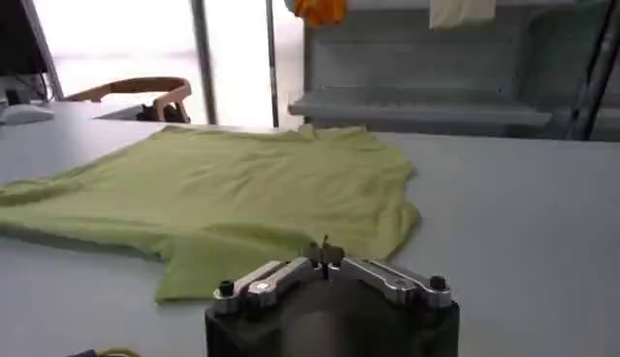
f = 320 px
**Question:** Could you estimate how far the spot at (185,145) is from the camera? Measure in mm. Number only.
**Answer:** 608

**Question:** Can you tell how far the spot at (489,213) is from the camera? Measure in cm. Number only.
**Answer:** 36.0

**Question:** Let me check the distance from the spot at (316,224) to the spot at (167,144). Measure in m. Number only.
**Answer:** 0.410

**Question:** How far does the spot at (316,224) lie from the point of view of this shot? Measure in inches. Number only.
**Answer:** 13.6

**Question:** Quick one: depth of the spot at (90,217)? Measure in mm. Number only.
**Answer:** 358

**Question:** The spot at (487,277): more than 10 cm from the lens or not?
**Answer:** yes

